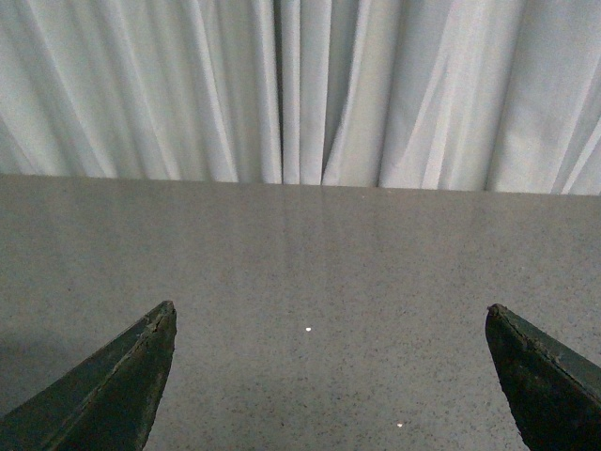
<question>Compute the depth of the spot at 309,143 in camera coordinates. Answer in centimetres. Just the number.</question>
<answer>64.3</answer>
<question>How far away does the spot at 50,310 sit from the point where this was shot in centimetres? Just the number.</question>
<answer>42.9</answer>
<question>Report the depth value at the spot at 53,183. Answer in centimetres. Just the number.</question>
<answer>73.5</answer>
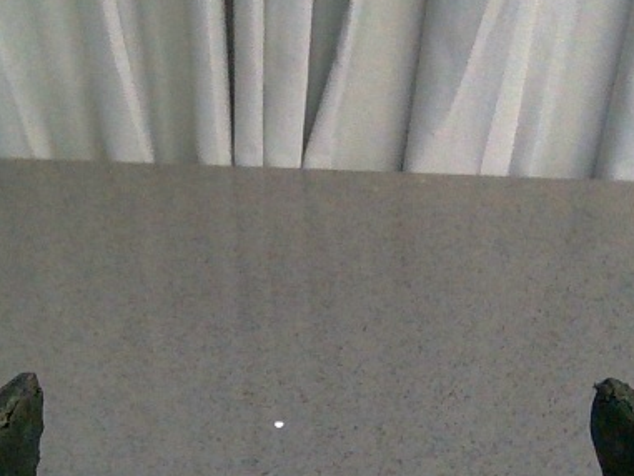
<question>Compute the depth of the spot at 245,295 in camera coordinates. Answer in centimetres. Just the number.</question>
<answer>50.2</answer>
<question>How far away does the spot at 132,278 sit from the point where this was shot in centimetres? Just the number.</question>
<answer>51.7</answer>
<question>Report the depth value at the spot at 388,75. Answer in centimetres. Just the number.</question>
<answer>63.6</answer>
